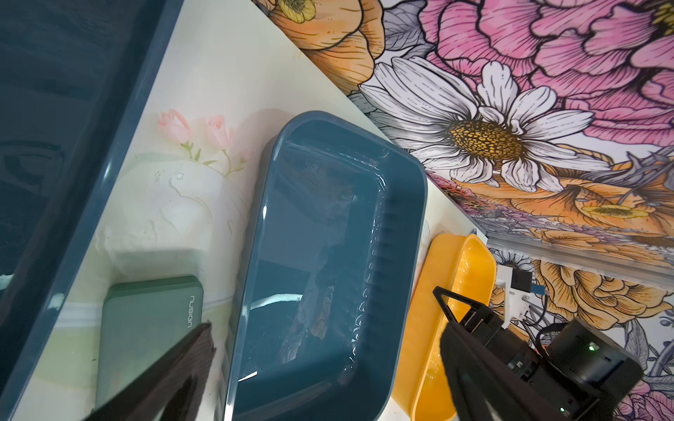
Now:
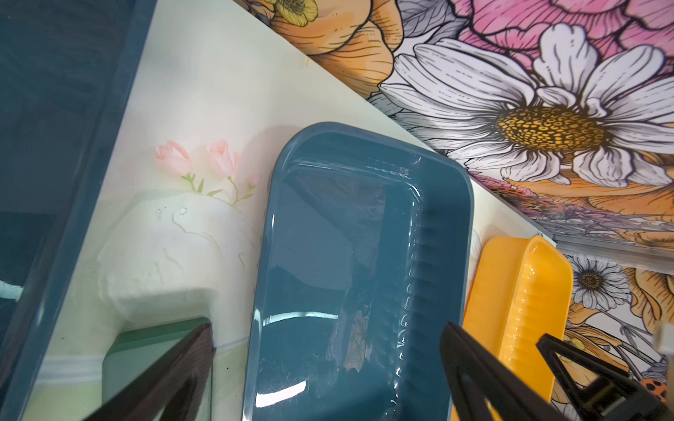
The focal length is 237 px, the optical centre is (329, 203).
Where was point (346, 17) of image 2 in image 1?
[339, 24]
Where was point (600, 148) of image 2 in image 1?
[519, 159]
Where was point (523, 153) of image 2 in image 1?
[467, 157]
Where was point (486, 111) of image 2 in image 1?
[442, 120]
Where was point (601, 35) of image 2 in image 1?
[520, 74]
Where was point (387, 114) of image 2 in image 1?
[363, 112]
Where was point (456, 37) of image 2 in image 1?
[424, 57]
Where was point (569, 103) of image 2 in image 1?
[499, 121]
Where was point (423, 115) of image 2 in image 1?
[393, 117]
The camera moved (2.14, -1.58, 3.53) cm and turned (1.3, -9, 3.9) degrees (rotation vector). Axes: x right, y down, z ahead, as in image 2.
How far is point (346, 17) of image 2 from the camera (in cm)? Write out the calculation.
In image 1: (339, 24)
Lens distortion: small, but non-square pixels can throw off triangulation
Depth by eye ≈ 19.9 cm
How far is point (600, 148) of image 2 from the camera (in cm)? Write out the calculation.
In image 1: (519, 159)
Lens distortion: small
Corrected for the turn = (519, 159) rotated by (-1.3, 9, -3.9) degrees = (584, 142)
Disparity in x = 584 − 600 = -16 px
Pixels from centre = 584 − 329 = 255 px
Depth = (focal length × move right − pixels from centre × move ahead) / disparity = (237 × 2.14 − 255 × 3.53) / (-16) = (507.18 − 900.15) / (-16) = -392.97 / (-16) = 24.6 cm
